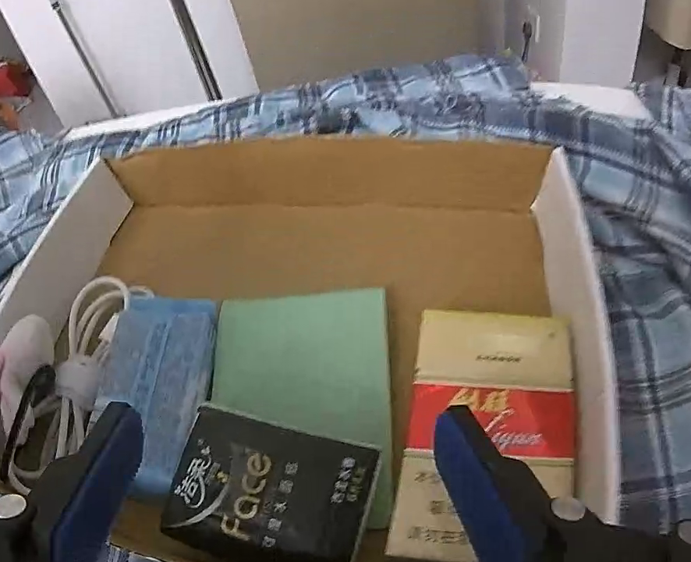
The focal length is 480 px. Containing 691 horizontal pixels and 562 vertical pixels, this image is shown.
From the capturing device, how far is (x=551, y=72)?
114.9 centimetres

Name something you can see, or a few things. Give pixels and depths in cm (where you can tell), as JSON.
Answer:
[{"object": "pink-and-white plush hair tie", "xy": [13, 364]}, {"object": "green pack", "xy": [310, 341], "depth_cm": 18.7}, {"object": "red-and-white Liqun pack", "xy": [493, 419]}, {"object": "black Face tissue pack", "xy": [278, 493], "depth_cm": 13.4}, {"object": "blue tissue pack", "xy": [161, 372], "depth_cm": 16.8}, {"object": "open cardboard box", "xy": [571, 263], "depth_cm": 17.2}]

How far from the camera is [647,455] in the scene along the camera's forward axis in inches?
5.90

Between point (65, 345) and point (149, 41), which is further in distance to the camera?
point (149, 41)

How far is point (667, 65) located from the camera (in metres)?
1.376

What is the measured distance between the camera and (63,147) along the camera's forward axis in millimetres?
321

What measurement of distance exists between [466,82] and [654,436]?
0.841 ft

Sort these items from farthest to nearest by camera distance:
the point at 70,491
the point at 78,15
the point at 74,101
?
1. the point at 74,101
2. the point at 78,15
3. the point at 70,491

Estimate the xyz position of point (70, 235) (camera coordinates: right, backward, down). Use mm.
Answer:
(-142, -219, -24)

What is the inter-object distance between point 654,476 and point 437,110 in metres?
0.230

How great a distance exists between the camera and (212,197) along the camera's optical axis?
253 millimetres

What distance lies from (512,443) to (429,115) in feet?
0.663

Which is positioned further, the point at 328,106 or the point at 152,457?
the point at 328,106

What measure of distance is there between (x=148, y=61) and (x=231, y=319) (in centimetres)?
161.0

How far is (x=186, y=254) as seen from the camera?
0.237 metres

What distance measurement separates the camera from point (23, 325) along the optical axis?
160 mm

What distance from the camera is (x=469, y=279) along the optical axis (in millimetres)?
208

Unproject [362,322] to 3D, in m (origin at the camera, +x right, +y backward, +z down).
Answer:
(0.007, -0.189, 0.016)
